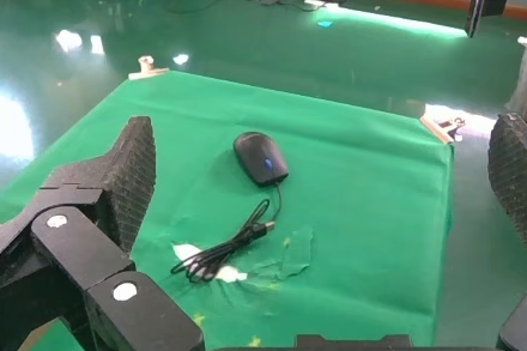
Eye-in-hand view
Across, is the black mouse bigger than 14 cm? True or false? Answer: false
